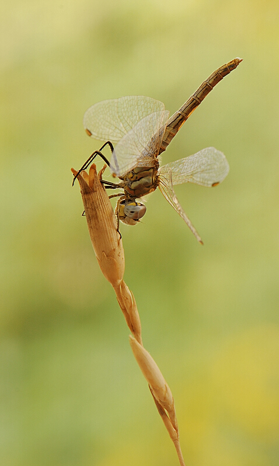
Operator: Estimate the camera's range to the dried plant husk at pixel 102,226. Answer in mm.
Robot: Around 90 millimeters.
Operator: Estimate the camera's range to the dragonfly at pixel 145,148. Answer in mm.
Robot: Around 102 millimeters.
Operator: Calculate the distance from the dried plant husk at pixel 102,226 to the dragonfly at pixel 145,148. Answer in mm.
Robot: Around 22 millimeters.
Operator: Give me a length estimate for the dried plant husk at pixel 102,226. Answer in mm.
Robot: Around 23 millimeters.
